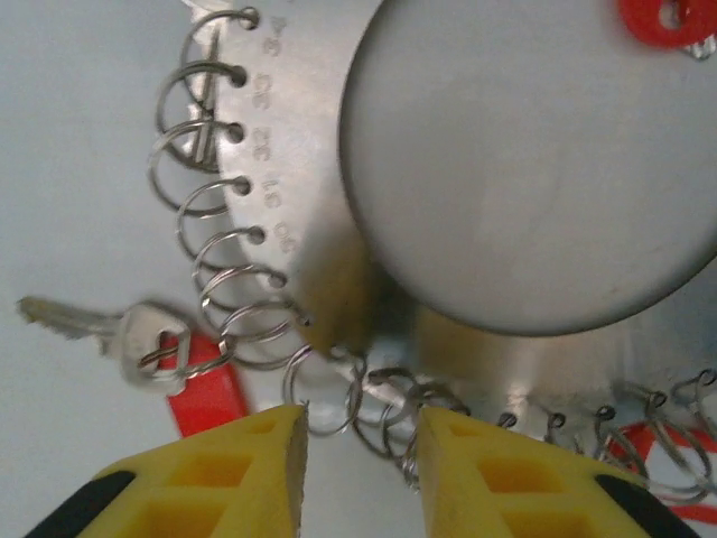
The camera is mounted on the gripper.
(1) If you guide a person sharing the camera's view toward the red tag at x=206, y=395 by clock directions, with 12 straight ahead, is it closer to 9 o'clock or 3 o'clock?
Solution: 9 o'clock
(2) Hauling the red tag at x=206, y=395 over to the metal key at x=74, y=317, which side of the red tag at x=206, y=395 is the trailing side, left or right?
Solution: right
(3) To slide the metal key at x=74, y=317 to the nearest side edge of the photo, which way should it move, left or right?
Solution: left
